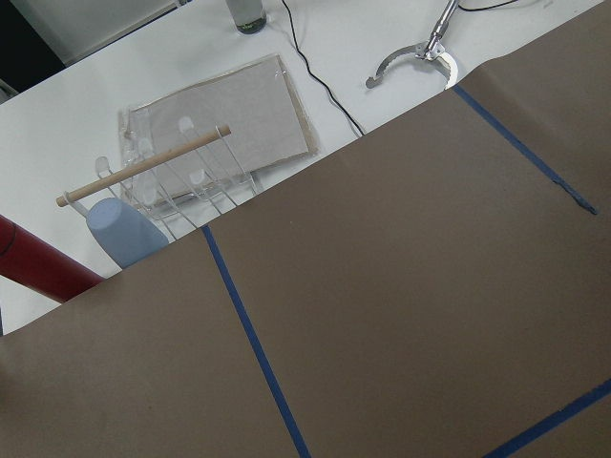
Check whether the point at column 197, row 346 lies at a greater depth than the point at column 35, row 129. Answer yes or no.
no
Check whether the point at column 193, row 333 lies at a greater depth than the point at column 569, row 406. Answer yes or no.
yes
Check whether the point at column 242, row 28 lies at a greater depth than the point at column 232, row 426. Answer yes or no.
yes
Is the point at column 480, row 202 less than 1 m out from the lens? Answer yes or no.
yes
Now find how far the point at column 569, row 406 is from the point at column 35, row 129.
1.071 m
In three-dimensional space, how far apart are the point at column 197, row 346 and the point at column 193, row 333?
0.018 m
